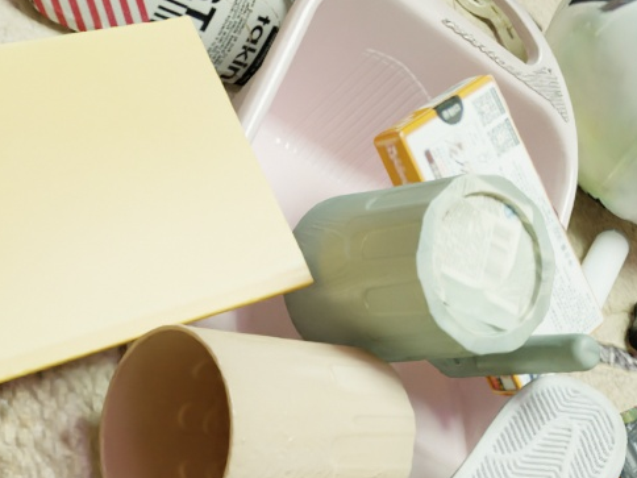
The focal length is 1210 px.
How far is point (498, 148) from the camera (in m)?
0.617
